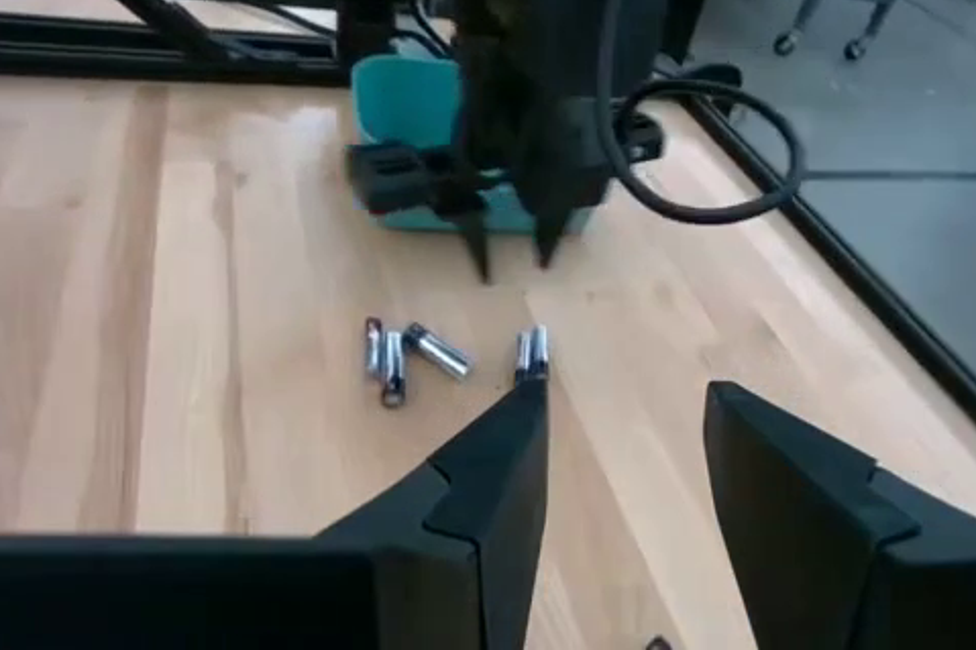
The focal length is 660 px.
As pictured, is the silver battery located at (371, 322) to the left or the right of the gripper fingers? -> Left
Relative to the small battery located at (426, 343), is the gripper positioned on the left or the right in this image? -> Right
